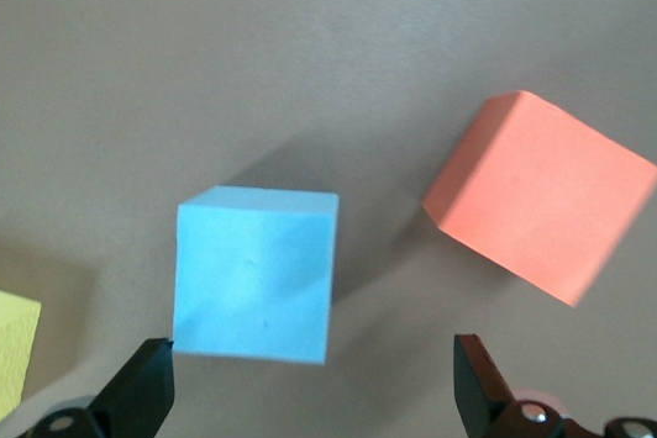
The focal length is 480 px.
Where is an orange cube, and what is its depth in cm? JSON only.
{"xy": [535, 190], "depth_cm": 18.0}
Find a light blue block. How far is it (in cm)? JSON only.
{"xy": [256, 248], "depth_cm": 17.3}
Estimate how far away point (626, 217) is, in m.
0.18
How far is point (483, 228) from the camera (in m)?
0.18
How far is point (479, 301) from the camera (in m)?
0.24
